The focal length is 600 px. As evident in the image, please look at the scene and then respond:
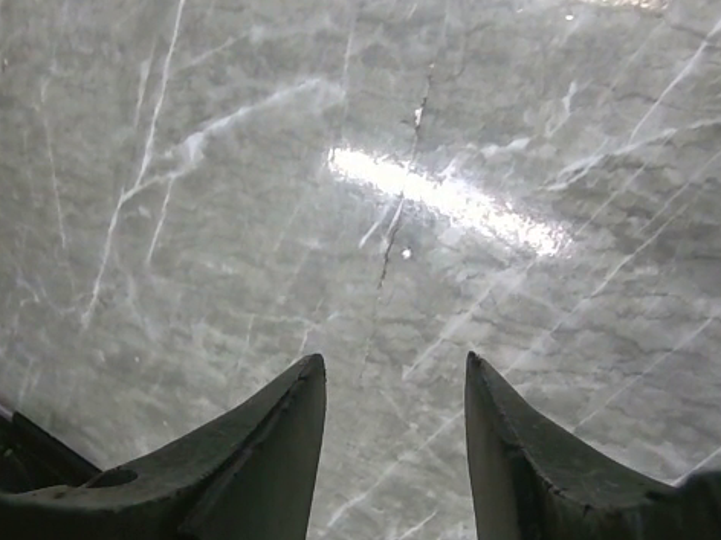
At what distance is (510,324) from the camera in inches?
9.28

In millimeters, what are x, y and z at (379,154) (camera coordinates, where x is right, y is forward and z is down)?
(8, 246, -47)

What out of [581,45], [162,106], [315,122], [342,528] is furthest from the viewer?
[342,528]

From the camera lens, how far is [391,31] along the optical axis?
228 mm

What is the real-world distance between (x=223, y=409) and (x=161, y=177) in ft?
0.435

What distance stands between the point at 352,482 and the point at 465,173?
0.175 meters

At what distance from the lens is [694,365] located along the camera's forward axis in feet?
0.662

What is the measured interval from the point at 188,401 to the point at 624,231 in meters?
0.268

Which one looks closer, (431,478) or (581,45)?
(581,45)

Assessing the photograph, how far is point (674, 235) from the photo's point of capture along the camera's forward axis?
19.4cm

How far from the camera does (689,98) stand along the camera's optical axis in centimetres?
18.1

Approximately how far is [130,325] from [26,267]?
9.7 cm

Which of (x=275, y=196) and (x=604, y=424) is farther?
(x=275, y=196)

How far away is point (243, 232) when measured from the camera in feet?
0.979

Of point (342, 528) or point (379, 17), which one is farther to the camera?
point (342, 528)

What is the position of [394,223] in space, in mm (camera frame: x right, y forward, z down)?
(15, 251, -19)

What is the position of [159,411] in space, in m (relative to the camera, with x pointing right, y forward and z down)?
(-0.125, 0.382, 0.088)

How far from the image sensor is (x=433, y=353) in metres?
0.260

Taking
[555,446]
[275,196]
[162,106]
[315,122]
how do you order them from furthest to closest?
[162,106] → [275,196] → [315,122] → [555,446]

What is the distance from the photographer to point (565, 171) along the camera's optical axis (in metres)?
0.208

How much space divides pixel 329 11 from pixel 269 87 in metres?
0.043

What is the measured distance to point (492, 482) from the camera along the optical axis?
3.60 inches

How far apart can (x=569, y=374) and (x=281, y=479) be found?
15.7cm
